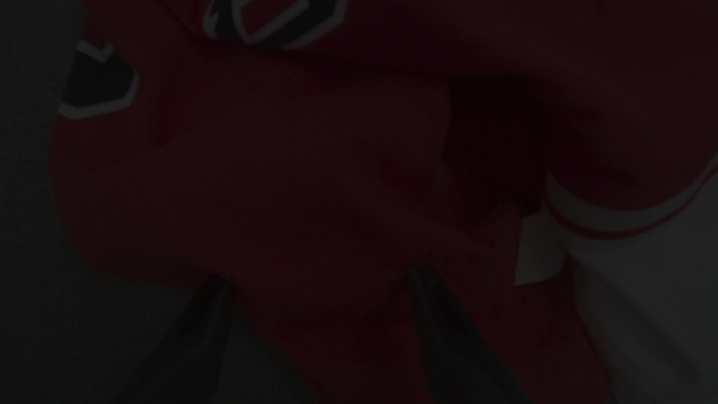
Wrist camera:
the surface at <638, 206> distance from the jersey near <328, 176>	0.076 m
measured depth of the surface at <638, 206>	0.109 m
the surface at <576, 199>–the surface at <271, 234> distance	0.077 m
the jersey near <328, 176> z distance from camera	0.085 m
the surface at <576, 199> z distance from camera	0.115 m
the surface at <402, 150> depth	0.097 m
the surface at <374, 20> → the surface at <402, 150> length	0.027 m
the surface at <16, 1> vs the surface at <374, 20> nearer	The surface at <374, 20>
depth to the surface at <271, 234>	0.088 m
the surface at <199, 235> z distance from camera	0.083 m
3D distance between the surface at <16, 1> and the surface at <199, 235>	0.100 m
